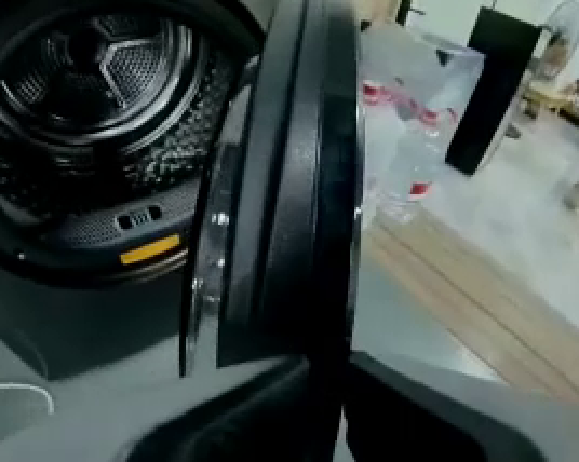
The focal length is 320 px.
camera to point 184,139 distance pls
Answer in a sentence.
Its depth is about 50 cm.
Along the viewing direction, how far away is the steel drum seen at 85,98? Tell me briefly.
Depth: 36 cm.
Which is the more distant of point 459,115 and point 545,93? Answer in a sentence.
Point 545,93 is the more distant one.
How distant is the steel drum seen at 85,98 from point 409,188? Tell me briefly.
Roughly 117 cm in a straight line.
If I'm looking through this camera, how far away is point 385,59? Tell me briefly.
Approximately 140 cm.
